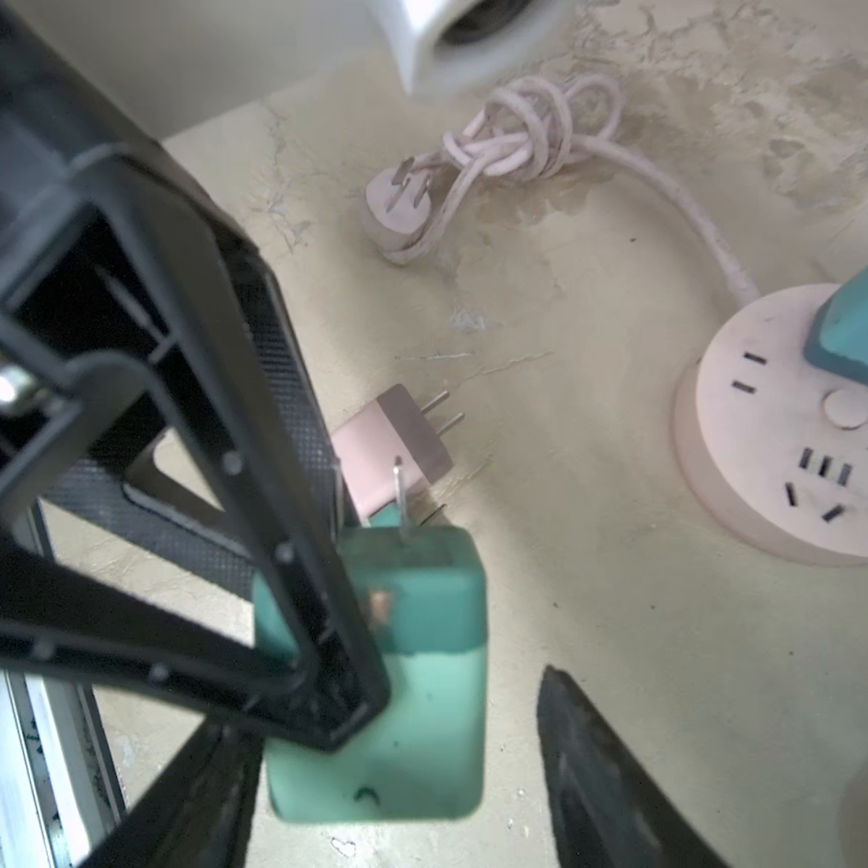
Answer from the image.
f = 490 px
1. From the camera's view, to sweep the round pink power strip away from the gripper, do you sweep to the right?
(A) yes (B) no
(A) yes
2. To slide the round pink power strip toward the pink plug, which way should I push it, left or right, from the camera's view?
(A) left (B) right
(A) left
